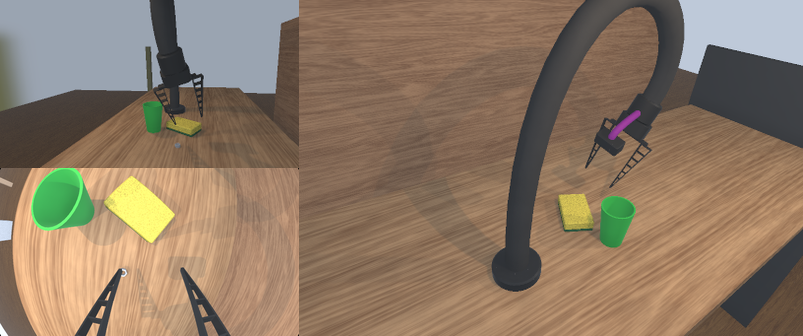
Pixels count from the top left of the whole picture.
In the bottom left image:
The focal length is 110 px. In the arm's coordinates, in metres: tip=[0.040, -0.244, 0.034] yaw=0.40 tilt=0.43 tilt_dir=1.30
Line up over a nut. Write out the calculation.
Nut: pixel (125, 273)
Spot straight below the gripper: (140, 258)
Gap right in the image ≈ -0.029 m
Gap up in the image ≈ -0.023 m
Image right, in the arm's axes = (cos(yaw), sin(yaw)) = (cos(0.40), sin(0.40)) = (0.921, 0.389)
Image up, in the arm's axes = (-sin(yaw), cos(yaw)) = (-0.389, 0.921)
Move = gap right × image right + gap up × image up = -0.029 × (0.921, 0.389) + (-0.023) × (-0.389, 0.921) = (-0.018, -0.032) m
Target = tip + move = (0.040, -0.244) + (-0.018, -0.032) = (0.022, -0.276) m
Distance to move = √((-0.018)² + (-0.032)²) = 0.037 m
Already lined up (within 0.02 m)? 0.037 ≥ 0.02, so no
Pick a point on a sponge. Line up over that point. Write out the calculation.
Sponge: pixel (139, 209)
Spot straight below the gripper: (140, 258)
Gap right in the image ≈ -0.004 m
Gap up in the image ≈ 0.079 m
Image right, in the arm's axes = (cos(yaw), sin(yaw)) = (cos(0.40), sin(0.40)) = (0.921, 0.389)
Image up, in the arm's axes = (-sin(yaw), cos(yaw)) = (-0.389, 0.921)
Move = gap right × image right + gap up × image up = -0.004 × (0.921, 0.389) + 0.079 × (-0.389, 0.921) = (-0.034, 0.071) m
Target = tip + move = (0.040, -0.244) + (-0.034, 0.071) = (0.006, -0.173) m
Distance to move = √((-0.034)² + 0.071²) = 0.079 m
Already lined up (within 0.02 m)? 0.079 ≥ 0.02, so no
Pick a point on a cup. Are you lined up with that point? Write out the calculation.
Cup: pixel (61, 201)
Spot straight below the gripper: (140, 258)
Gap right in the image ≈ -0.119 m
Gap up in the image ≈ 0.098 m
Image right, in the arm's axes = (cos(yaw), sin(yaw)) = (cos(0.40), sin(0.40)) = (0.921, 0.389)
Image up, in the arm's axes = (-sin(yaw), cos(yaw)) = (-0.389, 0.921)
Move = gap right × image right + gap up × image up = -0.119 × (0.921, 0.389) + 0.098 × (-0.389, 0.921) = (-0.148, 0.044) m
Target = tip + move = (0.040, -0.244) + (-0.148, 0.044) = (-0.108, -0.200) m
Distance to move = √((-0.148)² + 0.044²) = 0.154 m
Lined up (within 0.02 m)? 0.154 ≥ 0.02, so no
